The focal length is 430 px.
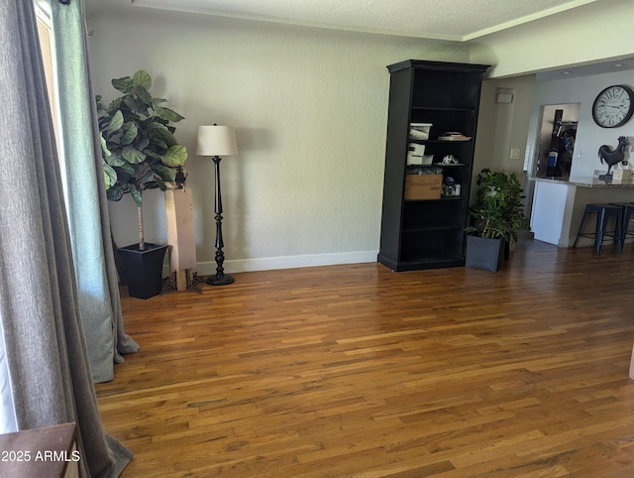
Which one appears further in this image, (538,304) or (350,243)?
(350,243)

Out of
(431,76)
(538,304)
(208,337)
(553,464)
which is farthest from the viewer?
(431,76)

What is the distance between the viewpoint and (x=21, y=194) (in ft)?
4.25

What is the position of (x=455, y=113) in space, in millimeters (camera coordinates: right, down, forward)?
(1590, -1442, 4965)

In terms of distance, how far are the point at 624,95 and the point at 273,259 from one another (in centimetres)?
589

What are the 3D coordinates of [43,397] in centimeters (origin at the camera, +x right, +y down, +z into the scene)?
(-89, 52, 141)

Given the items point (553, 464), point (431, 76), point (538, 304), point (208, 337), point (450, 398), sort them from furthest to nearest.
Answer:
point (431, 76)
point (538, 304)
point (208, 337)
point (450, 398)
point (553, 464)

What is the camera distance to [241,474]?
73.0 inches

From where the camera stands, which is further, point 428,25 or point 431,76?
point 431,76

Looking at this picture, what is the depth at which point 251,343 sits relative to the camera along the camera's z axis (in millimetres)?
3035

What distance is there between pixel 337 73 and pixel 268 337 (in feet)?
9.43

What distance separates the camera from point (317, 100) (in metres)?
4.54

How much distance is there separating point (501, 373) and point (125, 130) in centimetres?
322

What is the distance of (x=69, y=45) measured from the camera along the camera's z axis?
2289mm

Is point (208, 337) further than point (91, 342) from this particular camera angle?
Yes

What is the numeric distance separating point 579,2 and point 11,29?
141 inches

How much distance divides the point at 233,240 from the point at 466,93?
306cm

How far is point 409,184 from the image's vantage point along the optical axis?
15.4 ft

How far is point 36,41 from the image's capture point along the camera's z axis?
142cm

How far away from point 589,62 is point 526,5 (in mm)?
982

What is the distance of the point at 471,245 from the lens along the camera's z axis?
4.91 meters

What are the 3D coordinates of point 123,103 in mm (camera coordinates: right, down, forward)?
(-1553, -1084, 3459)

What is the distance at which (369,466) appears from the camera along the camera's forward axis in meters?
1.91
